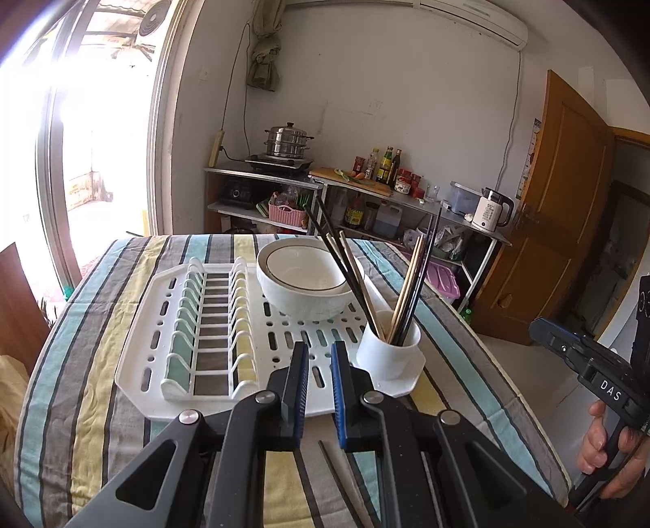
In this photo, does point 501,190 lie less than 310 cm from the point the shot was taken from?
yes
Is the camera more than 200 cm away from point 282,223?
no
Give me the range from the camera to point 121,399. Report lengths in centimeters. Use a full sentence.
The distance from the camera to point 121,399 is 19.1 cm.
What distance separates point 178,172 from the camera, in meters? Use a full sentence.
Point 178,172 sits 1.081 m from the camera.
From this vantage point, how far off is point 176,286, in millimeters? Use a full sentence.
From the viewpoint of this photo, point 176,286 is 361 mm away.
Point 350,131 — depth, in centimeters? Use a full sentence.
From where the picture was taken, point 350,131 is about 143.4 cm away.
